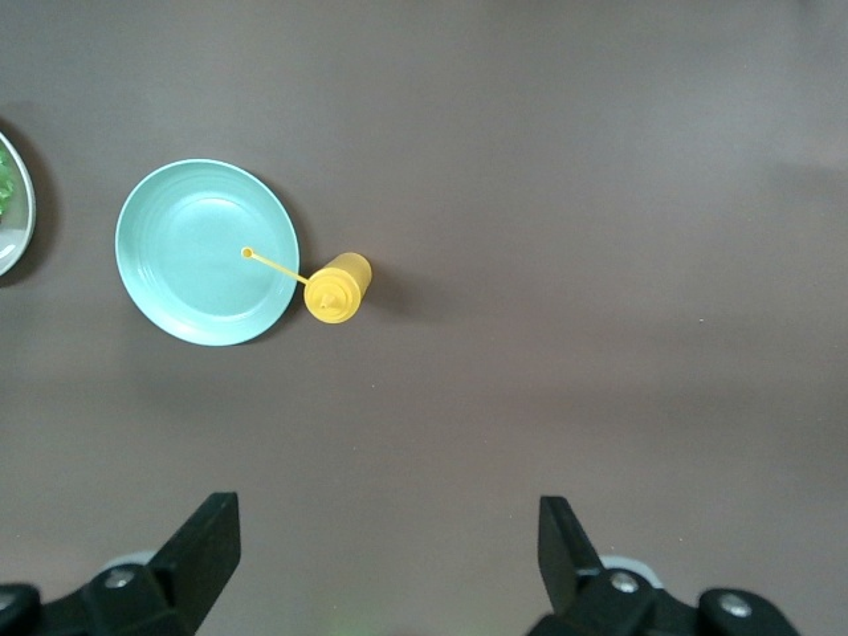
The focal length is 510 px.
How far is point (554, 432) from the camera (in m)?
0.607
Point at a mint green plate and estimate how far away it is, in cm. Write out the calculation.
Pixel: (187, 221)
Endpoints: (207, 160), (207, 345)
Size in pixels = 345 - 160 = 185 px
Physical size ≈ 19.7 cm
Distance from the camera = focal length * physical size / size in pixels = 510 * 19.7 / 185 = 54.3 cm
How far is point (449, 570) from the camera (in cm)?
65.2
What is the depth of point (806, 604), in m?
0.653
